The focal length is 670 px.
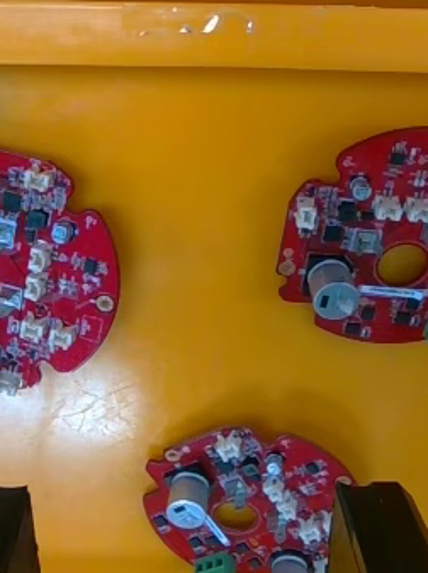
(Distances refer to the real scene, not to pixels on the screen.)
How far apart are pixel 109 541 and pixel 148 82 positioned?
207mm

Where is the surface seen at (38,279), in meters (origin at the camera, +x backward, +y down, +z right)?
(-0.236, -0.003, -0.062)

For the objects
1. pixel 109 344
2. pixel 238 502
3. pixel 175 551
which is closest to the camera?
pixel 109 344

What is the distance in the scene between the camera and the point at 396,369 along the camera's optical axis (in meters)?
0.28

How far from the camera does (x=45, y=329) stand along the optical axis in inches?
9.66

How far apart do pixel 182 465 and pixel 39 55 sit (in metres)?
0.19

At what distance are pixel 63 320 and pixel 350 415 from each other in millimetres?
126

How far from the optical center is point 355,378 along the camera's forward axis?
28.0cm

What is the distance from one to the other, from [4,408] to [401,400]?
0.16 m

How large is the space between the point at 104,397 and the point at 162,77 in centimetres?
13.1

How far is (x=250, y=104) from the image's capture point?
0.731ft

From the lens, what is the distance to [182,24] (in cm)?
14.9

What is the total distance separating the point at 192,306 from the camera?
25.9 centimetres

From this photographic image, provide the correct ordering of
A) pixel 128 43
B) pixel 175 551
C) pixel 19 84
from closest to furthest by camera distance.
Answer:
pixel 128 43 < pixel 19 84 < pixel 175 551

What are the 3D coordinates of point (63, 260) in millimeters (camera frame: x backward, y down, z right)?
(-233, -9, -53)

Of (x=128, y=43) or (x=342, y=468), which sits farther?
(x=342, y=468)

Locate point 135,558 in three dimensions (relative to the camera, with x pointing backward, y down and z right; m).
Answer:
(-0.320, 0.122, -0.036)

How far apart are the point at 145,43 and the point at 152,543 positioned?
0.24 m

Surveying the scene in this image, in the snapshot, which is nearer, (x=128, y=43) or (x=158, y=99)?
(x=128, y=43)

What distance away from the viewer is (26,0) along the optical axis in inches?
5.73

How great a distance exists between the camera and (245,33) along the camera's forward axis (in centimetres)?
15.1

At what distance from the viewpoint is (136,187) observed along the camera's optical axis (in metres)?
0.23

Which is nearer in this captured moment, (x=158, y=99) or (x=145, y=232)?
(x=158, y=99)
